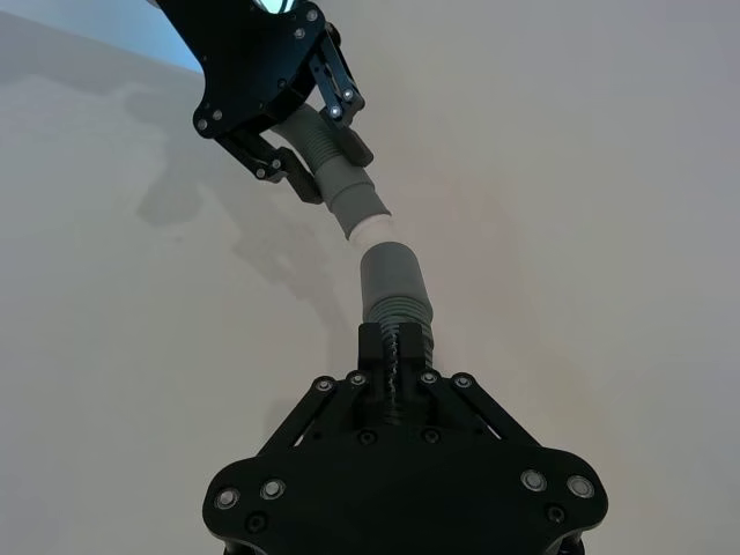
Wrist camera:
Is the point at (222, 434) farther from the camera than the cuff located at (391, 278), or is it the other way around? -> the point at (222, 434)
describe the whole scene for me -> Two black robot grippers are each holding a grey ribbed hose with a smooth end. The hose ends point toward each other, and the upper one has a short white piece at its tip. The background is a plain pale surface with shadows on it.
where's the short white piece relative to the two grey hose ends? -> Between them, at the upper one's tip
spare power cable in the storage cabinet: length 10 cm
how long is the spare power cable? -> The spare power cable is 10 cm long.
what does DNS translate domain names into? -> IP addresses
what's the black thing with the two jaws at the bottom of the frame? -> It's a black robot gripper.
